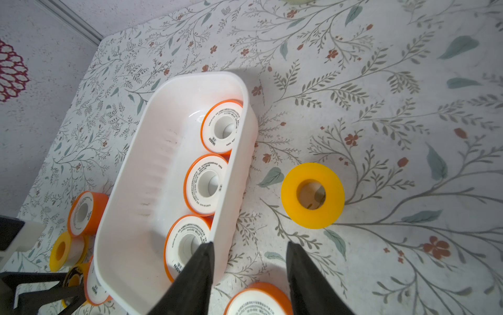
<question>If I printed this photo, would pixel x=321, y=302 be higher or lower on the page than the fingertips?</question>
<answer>lower</answer>
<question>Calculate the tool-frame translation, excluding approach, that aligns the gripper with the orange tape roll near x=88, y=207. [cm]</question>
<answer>left 28.9, down 13.1</answer>
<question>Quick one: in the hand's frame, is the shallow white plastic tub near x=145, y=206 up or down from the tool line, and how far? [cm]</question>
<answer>down 9.1</answer>
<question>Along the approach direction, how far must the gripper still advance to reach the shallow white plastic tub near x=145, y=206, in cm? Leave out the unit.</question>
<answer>13.6</answer>
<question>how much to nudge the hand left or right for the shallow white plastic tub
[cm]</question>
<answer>left 15.4</answer>
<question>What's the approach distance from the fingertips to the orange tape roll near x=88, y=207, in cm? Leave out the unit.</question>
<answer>17.5</answer>
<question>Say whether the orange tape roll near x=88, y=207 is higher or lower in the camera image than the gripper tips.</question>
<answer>higher</answer>
